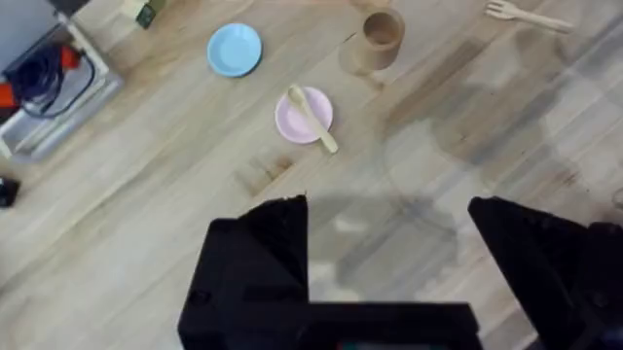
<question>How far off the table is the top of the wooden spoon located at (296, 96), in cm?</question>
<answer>1.9 centimetres</answer>
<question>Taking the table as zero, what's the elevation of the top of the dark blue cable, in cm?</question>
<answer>5.1 centimetres</answer>
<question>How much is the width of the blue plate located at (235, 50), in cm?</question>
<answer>7.8 centimetres</answer>
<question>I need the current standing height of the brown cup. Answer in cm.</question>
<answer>6.2 centimetres</answer>
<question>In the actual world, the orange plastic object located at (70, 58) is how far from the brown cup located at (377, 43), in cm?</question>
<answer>41.9 centimetres</answer>
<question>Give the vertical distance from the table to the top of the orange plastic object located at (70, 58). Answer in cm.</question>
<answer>5.3 centimetres</answer>
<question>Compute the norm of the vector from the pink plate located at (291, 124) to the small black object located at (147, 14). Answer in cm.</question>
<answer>27.4 centimetres</answer>
